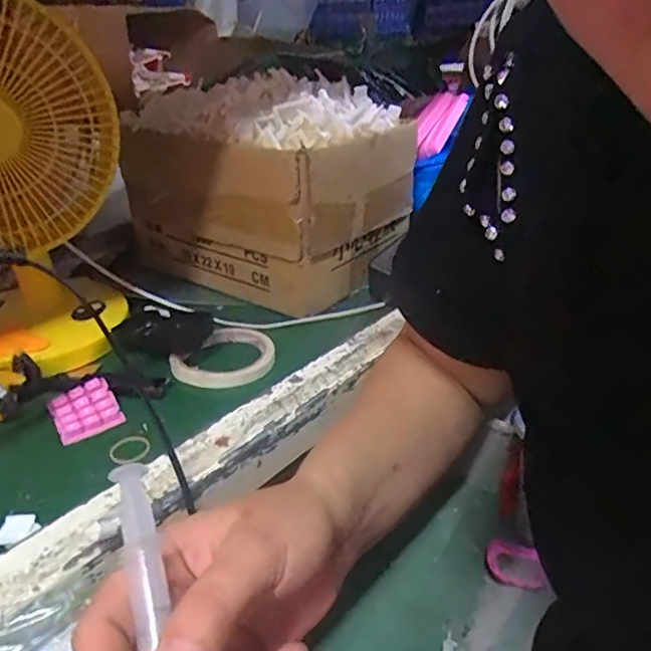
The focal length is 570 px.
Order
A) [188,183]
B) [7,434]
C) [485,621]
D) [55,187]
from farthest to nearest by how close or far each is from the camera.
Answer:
[485,621], [188,183], [55,187], [7,434]

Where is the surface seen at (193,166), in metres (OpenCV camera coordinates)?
(-0.155, -0.187, 0.670)

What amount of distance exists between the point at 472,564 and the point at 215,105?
981 mm

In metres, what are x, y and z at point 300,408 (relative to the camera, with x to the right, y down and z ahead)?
(-0.020, 0.068, 0.470)

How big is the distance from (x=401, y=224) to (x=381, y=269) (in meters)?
0.101

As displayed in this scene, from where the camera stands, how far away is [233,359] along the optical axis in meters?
0.561

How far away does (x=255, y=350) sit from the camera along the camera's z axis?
570 mm

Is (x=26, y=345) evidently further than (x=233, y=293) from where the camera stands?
No

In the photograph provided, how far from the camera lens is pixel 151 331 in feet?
1.976

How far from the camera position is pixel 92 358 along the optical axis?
0.565m

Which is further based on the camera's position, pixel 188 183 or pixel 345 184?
pixel 188 183

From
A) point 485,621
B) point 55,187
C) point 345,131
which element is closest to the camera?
point 55,187

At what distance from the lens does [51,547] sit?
0.351m

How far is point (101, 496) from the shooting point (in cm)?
38.7

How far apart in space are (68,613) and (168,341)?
1.044ft

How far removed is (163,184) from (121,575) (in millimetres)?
538

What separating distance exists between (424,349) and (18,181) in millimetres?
371

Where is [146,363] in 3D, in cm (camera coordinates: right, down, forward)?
(-18.3, 3.8, 58.1)

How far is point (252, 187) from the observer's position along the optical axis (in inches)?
23.51

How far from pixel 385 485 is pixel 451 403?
10.2 cm

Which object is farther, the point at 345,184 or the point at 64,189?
the point at 345,184

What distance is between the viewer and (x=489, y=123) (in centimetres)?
26.0

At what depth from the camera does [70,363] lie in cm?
54.8
